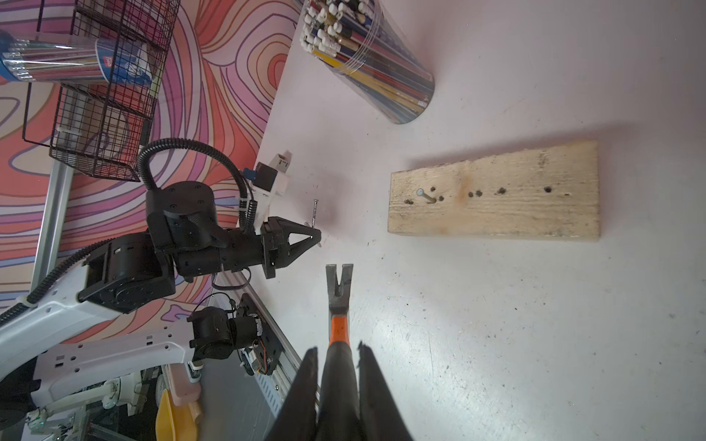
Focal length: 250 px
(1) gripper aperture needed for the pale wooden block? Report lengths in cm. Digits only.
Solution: 8.2
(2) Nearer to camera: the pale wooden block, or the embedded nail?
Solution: pale wooden block
